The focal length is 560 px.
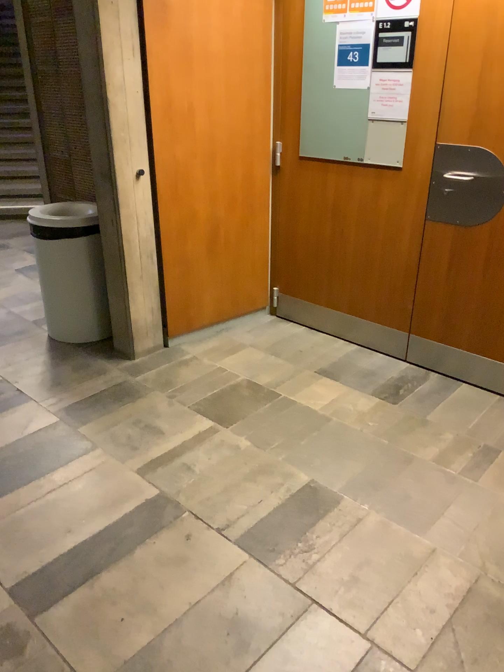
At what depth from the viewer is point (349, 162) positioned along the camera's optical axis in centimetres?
290

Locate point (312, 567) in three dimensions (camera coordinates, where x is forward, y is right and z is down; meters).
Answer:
(1.76, 0.20, 0.76)

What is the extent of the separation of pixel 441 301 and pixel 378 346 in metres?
0.49

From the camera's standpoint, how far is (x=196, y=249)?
3121 mm

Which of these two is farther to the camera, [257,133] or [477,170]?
[257,133]

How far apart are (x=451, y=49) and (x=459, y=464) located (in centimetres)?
175

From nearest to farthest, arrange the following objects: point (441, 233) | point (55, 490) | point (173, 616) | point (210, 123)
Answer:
point (173, 616)
point (55, 490)
point (441, 233)
point (210, 123)

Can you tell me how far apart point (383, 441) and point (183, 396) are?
966 mm

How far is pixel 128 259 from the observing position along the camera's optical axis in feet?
9.50

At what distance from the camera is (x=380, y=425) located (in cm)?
250

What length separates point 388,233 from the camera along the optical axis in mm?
2891

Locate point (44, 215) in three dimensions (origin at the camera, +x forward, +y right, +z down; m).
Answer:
(3.04, -1.13, -0.62)

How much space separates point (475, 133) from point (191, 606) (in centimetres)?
218

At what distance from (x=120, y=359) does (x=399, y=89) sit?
77.4 inches

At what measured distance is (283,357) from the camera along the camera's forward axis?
3102mm

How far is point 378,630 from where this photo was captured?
5.17ft

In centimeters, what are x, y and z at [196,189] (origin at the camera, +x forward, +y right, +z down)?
(299, -29, -75)

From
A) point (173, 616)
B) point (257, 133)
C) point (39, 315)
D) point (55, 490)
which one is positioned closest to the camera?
point (173, 616)

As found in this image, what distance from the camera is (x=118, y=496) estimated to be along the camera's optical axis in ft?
6.78

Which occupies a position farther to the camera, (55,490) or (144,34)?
(144,34)

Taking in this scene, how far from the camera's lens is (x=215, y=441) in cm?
239

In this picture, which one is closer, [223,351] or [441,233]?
[441,233]

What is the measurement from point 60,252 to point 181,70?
1.13 m
